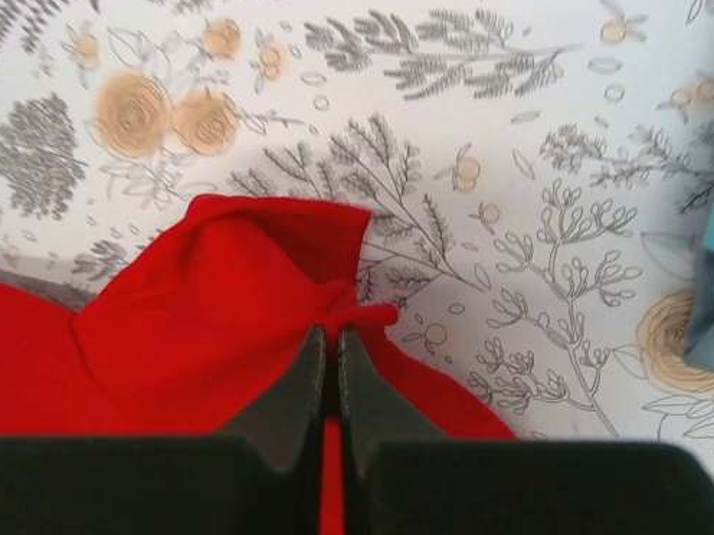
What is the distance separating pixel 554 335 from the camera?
0.750 feet

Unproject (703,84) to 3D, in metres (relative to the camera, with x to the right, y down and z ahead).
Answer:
(0.127, -0.067, 0.210)

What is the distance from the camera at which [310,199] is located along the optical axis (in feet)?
0.817

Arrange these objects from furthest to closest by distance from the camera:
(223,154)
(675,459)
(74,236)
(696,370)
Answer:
(74,236) → (223,154) → (696,370) → (675,459)

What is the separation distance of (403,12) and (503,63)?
47mm

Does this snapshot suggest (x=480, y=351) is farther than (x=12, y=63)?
No

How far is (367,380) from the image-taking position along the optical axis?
0.341ft

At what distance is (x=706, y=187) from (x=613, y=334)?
0.210 feet

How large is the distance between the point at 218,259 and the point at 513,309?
0.395 feet

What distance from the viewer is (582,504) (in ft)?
0.105

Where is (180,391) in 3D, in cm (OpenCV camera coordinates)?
(-7.7, 5.4, 24.4)

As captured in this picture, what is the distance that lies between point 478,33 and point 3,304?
0.876ft

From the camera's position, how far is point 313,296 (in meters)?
0.201

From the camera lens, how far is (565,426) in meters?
0.230

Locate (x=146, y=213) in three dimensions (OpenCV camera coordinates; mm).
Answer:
(-102, -26, 269)

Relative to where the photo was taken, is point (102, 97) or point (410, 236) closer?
point (410, 236)

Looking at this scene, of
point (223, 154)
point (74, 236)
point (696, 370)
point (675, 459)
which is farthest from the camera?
point (74, 236)

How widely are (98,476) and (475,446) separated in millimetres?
22

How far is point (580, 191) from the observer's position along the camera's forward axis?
0.730ft

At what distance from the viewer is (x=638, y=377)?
222 millimetres

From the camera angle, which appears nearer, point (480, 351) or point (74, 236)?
point (480, 351)

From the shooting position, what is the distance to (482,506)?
0.032 metres

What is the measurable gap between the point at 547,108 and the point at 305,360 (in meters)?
0.159
